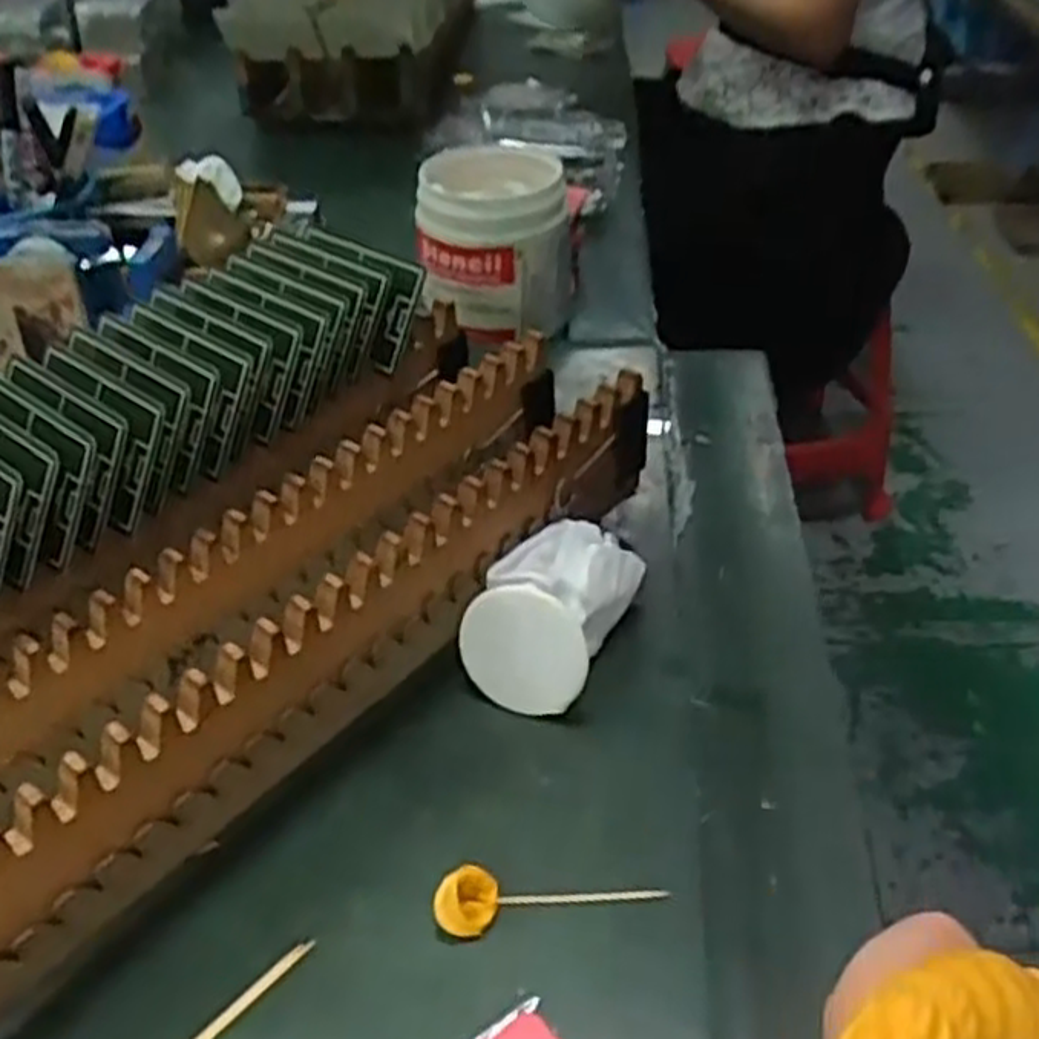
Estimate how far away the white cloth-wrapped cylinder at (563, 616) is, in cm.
42.4
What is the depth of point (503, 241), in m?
0.621
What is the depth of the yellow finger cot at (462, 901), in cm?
34.3
